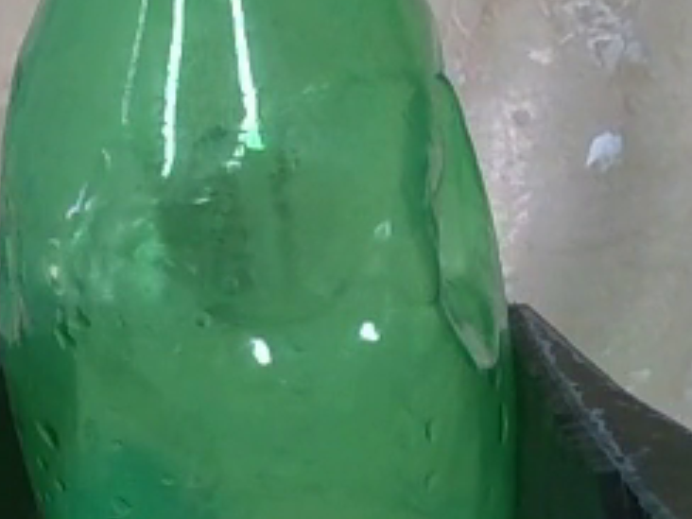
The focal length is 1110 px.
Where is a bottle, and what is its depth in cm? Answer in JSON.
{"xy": [250, 313], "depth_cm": 9.8}
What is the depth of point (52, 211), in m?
0.101
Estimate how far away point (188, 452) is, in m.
0.101
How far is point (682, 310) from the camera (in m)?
0.266
